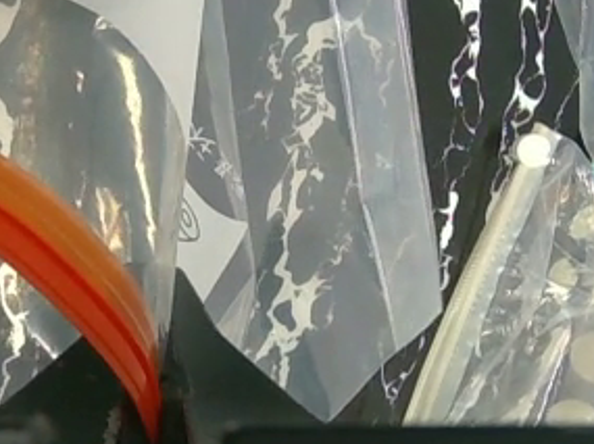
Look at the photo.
- Judging by depth only, is the surface at (240,40) nearer to the viewer than the surface at (303,355)?
- Yes
- How far into the scene is the surface at (101,124), counting from the camera? Round it.
- Estimated at 10 inches.
- Checking: how far is the surface at (186,326) from the surface at (303,355)? Round it.
- Best guess: 10 inches.
- Check whether the surface at (469,294) lies at a greater depth than the surface at (186,326).
- Yes
- I want to know how far the surface at (297,278) is from the surface at (101,124). Round it.
- Straight line: 5 inches.
- The surface at (297,278) closer than 7 inches to the lens?
- No
- Work out how far the surface at (428,126) is from the camera's viewpoint. Round it.
- Roughly 15 inches from the viewpoint.
